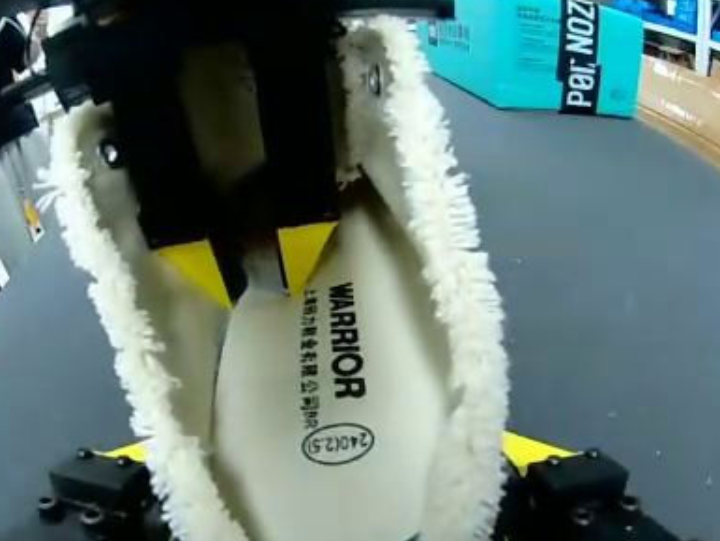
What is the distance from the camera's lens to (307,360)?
0.104 meters

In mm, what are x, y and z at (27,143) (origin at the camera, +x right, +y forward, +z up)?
(-1192, 987, 482)

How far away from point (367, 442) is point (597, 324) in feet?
0.395

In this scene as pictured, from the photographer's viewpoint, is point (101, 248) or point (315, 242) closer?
point (101, 248)

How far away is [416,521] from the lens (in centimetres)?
6.4

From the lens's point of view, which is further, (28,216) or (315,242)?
(28,216)

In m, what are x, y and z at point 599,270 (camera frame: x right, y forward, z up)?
(0.122, 0.173, 0.001)

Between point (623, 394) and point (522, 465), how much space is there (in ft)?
0.241

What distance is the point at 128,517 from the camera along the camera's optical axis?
55 mm

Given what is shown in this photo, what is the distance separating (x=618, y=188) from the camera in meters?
0.247

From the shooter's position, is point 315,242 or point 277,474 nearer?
point 277,474

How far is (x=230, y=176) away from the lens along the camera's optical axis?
0.117m

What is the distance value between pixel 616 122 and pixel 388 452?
50.8cm

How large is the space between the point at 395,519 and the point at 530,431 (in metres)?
0.067

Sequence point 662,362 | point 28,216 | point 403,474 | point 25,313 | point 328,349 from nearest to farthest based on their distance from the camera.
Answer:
1. point 403,474
2. point 328,349
3. point 662,362
4. point 25,313
5. point 28,216

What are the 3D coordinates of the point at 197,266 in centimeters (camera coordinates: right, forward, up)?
(-5.4, 12.2, 0.1)

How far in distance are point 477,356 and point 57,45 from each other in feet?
0.391

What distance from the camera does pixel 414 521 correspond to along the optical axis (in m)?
0.064

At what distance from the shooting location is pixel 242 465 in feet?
0.261

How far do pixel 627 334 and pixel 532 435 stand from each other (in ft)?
0.232

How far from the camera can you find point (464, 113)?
1.287ft

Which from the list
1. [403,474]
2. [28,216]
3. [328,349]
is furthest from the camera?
[28,216]

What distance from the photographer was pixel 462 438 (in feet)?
0.215
